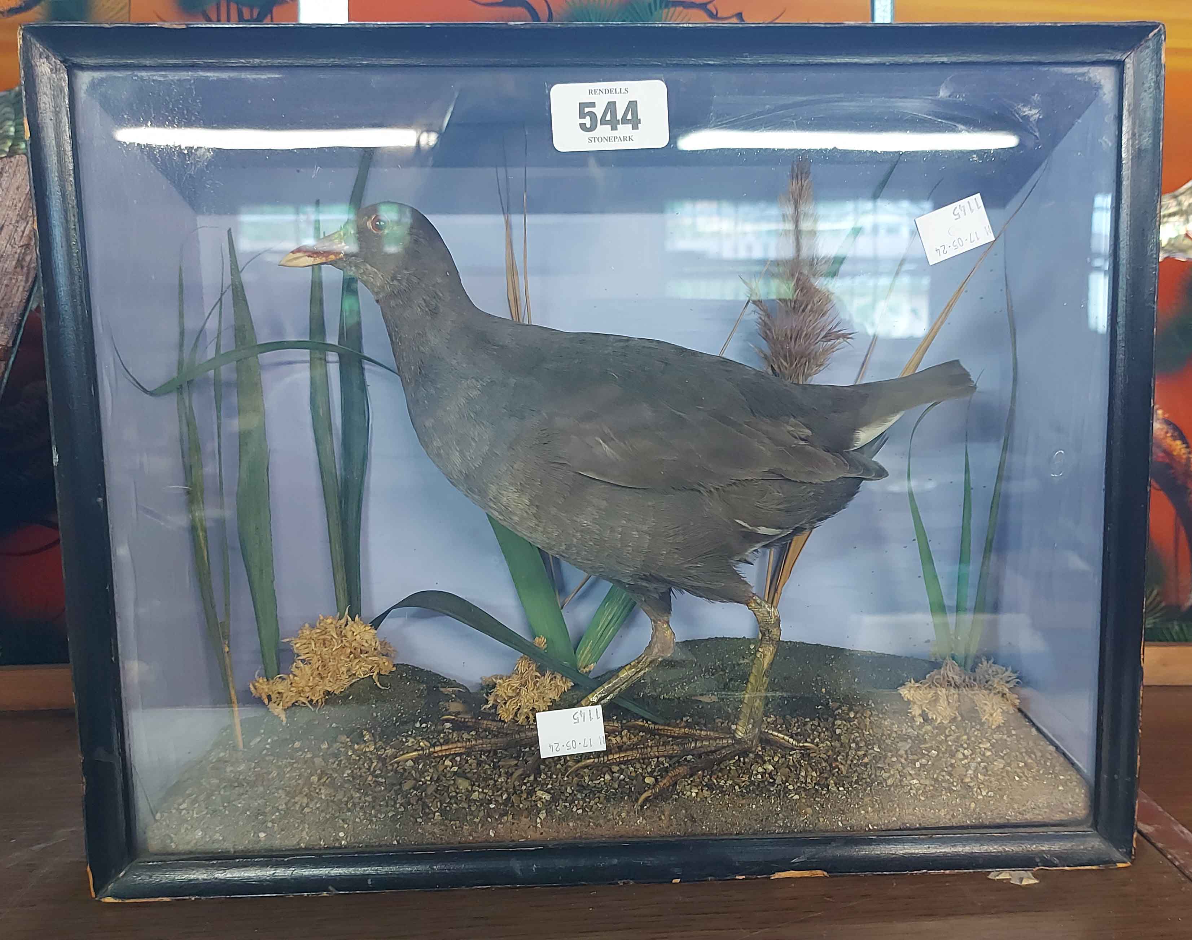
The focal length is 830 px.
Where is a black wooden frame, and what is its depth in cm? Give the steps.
Pixel: (579, 48)
Edge pixels: (54, 440), (1147, 457)
Apparent span = √((1147 − 54)² + (457 − 440)²) = 1093 px
True span ≈ 39.8 cm
Distance = focal length × true span ÷ apparent span = 830 × 39.8 ÷ 1093 = 30.2 cm
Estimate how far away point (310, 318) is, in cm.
34.5
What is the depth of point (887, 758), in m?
0.335
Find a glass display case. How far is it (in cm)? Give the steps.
Pixel: (597, 450)
Edge pixels: (63, 450), (1148, 450)
Apparent span = 1148 − 63 = 1085 px
True span ≈ 43.0 cm
Distance = focal length × true span ÷ apparent span = 830 × 43.0 ÷ 1085 = 32.9 cm
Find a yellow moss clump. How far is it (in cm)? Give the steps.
Pixel: (325, 663)
Edge pixels: (259, 698), (379, 637)
Apparent span = √((379 − 259)² + (698 − 637)²) = 135 px
True span ≈ 5.6 cm
Distance = focal length × true span ÷ apparent span = 830 × 5.6 ÷ 135 = 34.4 cm
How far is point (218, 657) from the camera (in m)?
0.344
